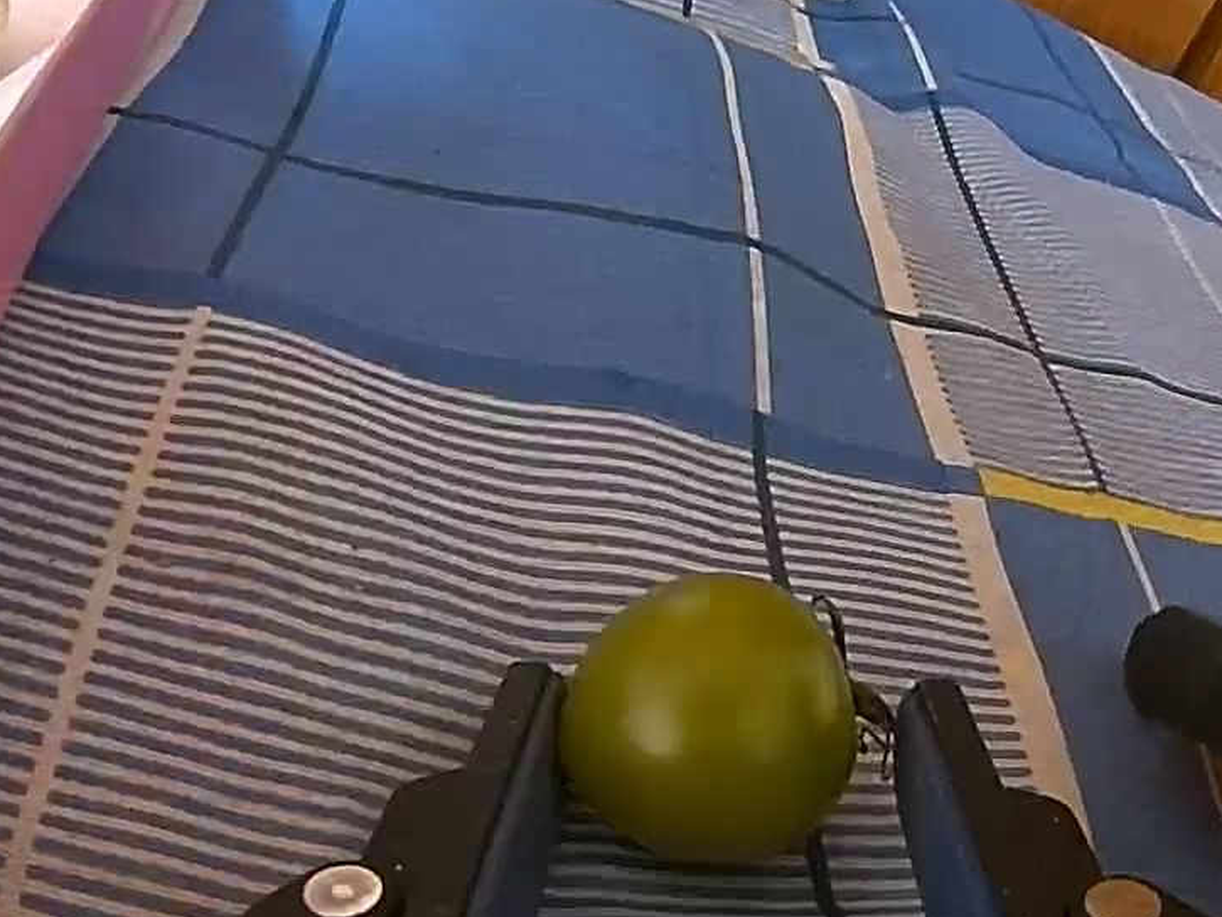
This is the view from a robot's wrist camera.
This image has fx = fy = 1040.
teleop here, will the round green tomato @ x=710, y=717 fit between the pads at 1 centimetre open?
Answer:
no
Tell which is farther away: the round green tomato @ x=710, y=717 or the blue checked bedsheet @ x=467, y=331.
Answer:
the blue checked bedsheet
